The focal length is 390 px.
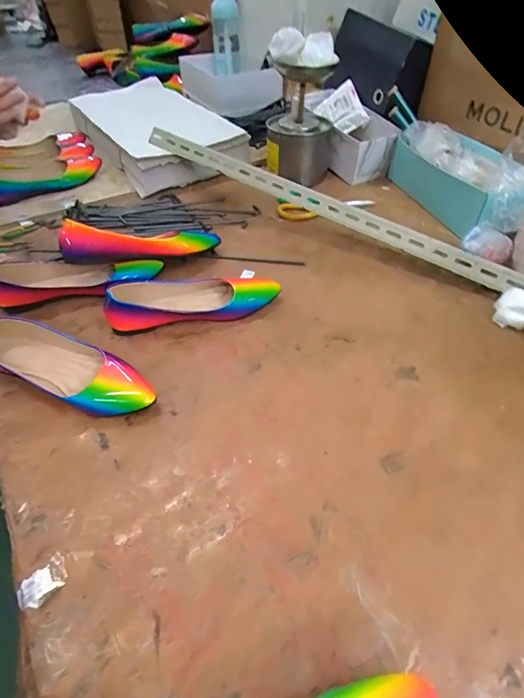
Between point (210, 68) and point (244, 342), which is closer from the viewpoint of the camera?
point (244, 342)

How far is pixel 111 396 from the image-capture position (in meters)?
0.461

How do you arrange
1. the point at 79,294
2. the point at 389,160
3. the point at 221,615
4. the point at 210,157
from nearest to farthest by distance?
the point at 221,615 < the point at 79,294 < the point at 210,157 < the point at 389,160

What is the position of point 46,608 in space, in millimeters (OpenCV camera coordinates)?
(-186, 223, 332)

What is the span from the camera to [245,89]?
3.809 feet

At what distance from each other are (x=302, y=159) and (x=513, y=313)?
52.4 cm

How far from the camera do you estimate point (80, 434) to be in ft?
1.474

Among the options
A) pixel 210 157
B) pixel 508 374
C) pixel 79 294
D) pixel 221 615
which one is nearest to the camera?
pixel 221 615

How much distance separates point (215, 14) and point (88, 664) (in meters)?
1.454

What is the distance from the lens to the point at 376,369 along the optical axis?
0.502 m

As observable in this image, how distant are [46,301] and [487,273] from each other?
2.224 ft

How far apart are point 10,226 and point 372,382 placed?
75.9 centimetres

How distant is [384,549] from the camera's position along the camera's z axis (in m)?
0.356

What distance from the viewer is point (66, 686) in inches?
11.73

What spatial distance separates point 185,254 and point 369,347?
1.135 feet

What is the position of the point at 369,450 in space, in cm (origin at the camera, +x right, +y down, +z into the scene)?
(11.8, 11.2, 42.5)

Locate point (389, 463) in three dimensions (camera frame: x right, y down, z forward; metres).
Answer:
(0.137, 0.123, 0.414)

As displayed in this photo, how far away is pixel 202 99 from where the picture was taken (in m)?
1.220

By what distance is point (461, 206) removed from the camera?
897mm

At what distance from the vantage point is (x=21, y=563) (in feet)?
1.184

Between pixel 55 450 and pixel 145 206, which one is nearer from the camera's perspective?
pixel 55 450

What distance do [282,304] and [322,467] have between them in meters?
0.271

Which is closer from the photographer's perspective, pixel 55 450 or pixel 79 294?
pixel 55 450
